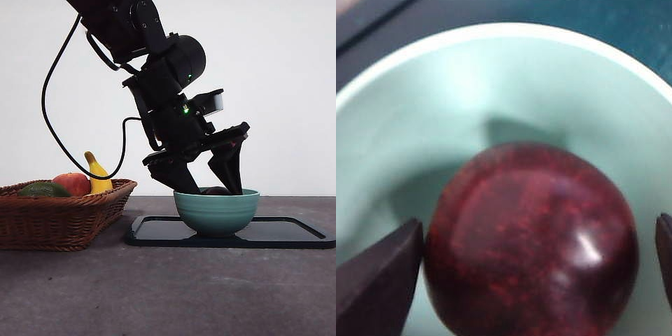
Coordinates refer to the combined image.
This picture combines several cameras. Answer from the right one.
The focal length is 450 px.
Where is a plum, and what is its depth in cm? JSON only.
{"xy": [532, 245], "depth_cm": 10.2}
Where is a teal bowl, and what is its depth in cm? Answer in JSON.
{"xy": [356, 140], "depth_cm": 12.5}
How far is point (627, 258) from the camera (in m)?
0.110
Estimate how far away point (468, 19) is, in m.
0.186
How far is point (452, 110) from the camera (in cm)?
15.2
